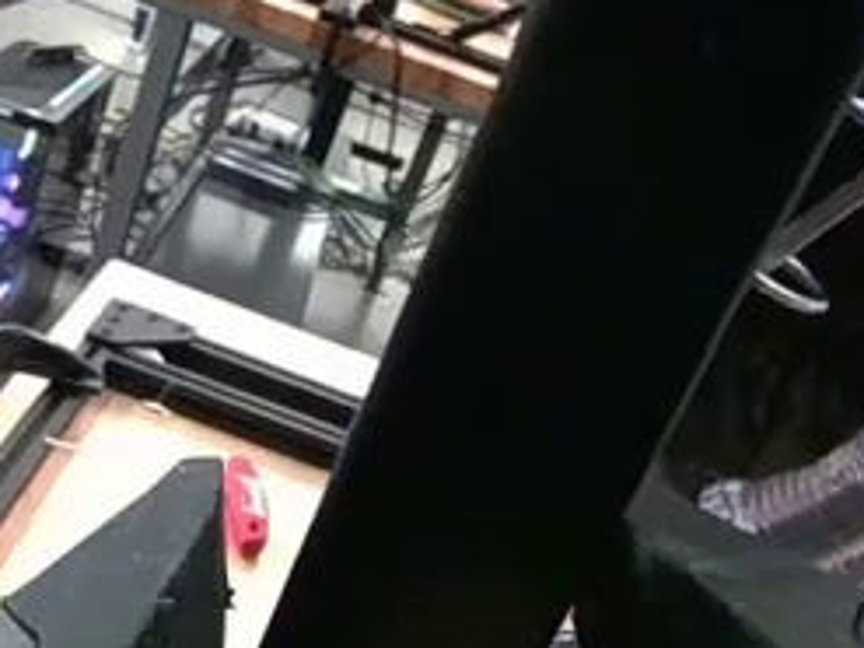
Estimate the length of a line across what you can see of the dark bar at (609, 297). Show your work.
True span ≈ 2.2 cm
Opposite edges: (449, 211), (708, 350)
Span in pixels = √((708 − 449)² + (350 − 211)²) = 294 px
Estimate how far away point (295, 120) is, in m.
3.335
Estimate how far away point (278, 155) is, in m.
3.004
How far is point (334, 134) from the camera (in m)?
3.205
